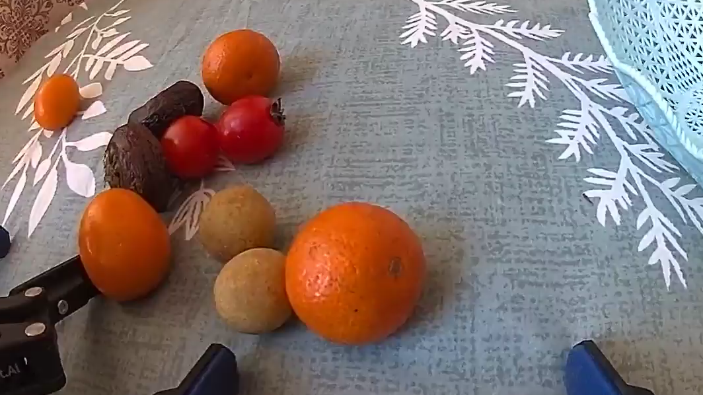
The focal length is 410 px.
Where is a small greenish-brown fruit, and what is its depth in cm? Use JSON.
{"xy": [248, 286], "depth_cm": 11.0}
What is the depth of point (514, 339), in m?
0.11
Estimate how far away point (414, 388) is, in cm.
10.7
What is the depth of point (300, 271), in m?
0.10
